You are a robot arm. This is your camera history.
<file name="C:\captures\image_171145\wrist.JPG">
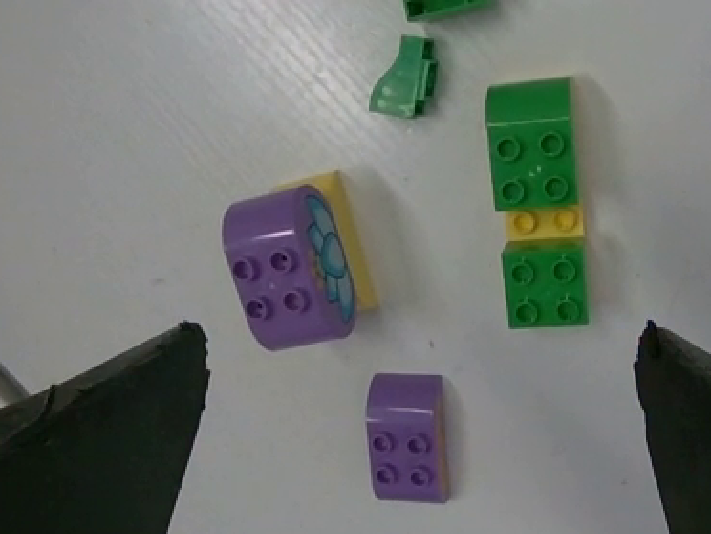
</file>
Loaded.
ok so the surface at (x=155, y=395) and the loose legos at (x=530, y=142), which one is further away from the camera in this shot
loose legos at (x=530, y=142)
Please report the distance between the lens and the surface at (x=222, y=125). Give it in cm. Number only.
34.4
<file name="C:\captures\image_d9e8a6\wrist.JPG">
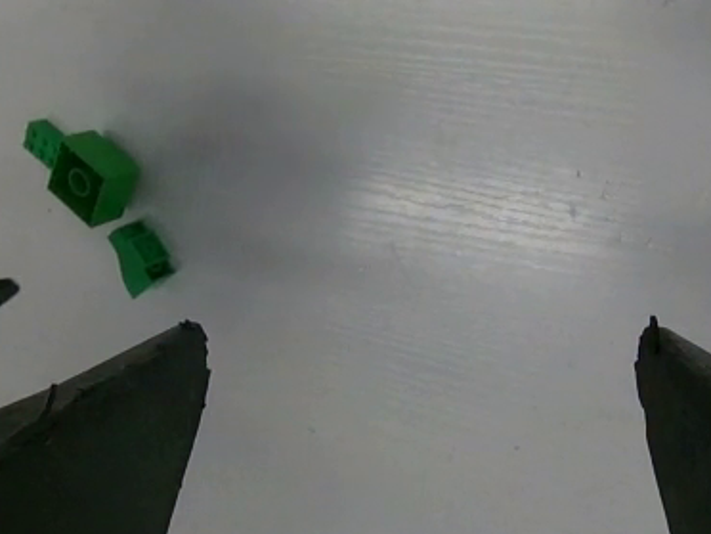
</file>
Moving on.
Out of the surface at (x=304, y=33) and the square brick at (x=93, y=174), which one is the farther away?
square brick at (x=93, y=174)
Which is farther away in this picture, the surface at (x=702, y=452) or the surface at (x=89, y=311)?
surface at (x=89, y=311)
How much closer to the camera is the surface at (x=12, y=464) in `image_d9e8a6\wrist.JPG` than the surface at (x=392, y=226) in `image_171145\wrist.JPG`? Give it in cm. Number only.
23.9
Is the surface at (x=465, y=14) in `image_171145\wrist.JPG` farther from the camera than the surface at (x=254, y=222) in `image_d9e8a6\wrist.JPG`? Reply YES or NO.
NO
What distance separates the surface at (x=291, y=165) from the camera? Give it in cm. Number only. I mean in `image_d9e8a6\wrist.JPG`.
32.0
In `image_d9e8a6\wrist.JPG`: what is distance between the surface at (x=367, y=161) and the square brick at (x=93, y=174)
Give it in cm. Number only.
14.1
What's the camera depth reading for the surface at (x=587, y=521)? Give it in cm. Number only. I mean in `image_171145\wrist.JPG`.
33.8
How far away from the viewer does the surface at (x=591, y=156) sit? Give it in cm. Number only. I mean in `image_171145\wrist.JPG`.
29.4
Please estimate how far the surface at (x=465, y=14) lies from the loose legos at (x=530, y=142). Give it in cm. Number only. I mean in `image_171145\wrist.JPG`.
6.3
